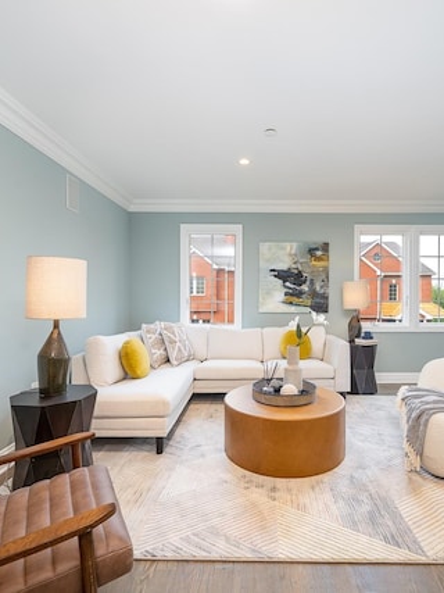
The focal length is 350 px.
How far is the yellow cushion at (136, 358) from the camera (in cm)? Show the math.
Endpoints: (134, 336), (134, 379)
Physical span ≈ 38.8 cm
Apparent span = 379 − 336 = 43 px
Distance = focal length × physical span ÷ apparent span = 350 × 38.8 ÷ 43 = 315.8 cm
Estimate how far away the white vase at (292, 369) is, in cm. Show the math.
Endpoints: (293, 345), (292, 393)
Physical span ≈ 38.1 cm
Apparent span = √((293 − 292)² + (393 − 345)²) = 48 px
Distance = focal length × physical span ÷ apparent span = 350 × 38.1 ÷ 48 = 277.8 cm
